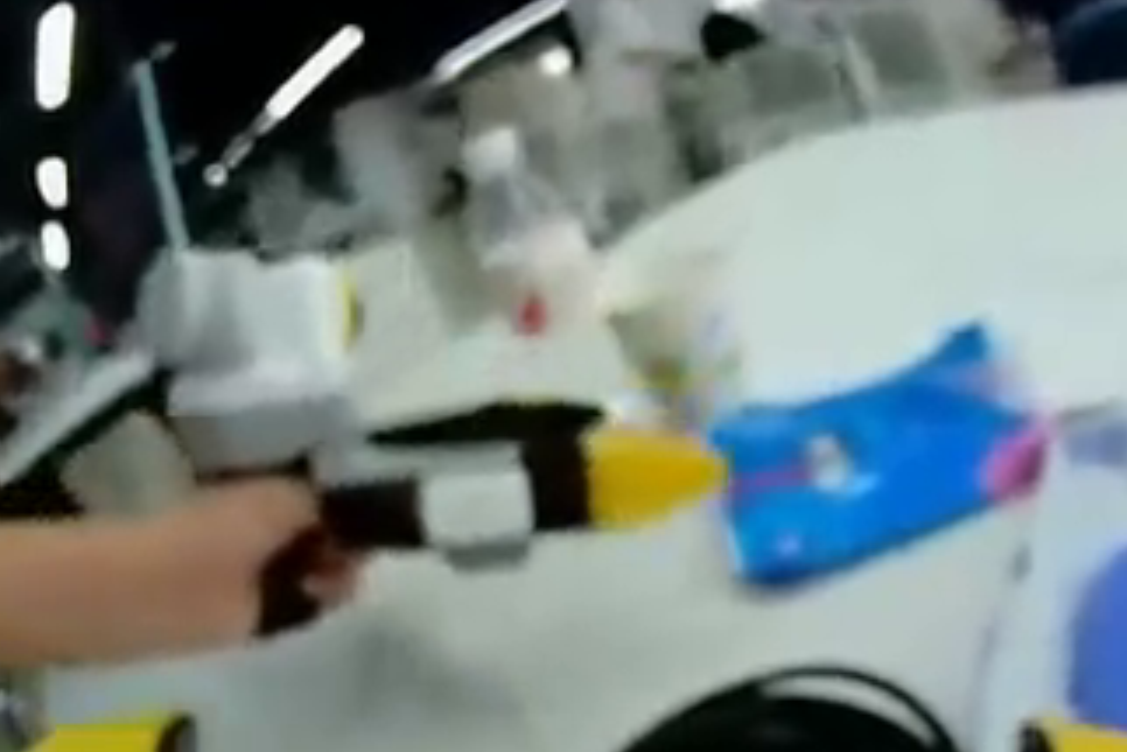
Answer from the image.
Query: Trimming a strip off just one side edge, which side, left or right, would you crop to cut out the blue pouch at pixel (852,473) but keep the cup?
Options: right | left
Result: right
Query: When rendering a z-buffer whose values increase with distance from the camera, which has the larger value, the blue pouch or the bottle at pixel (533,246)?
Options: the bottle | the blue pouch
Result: the bottle
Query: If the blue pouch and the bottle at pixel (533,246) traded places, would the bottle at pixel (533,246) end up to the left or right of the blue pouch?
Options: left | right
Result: right
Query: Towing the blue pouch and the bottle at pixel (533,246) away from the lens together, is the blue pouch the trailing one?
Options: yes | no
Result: yes
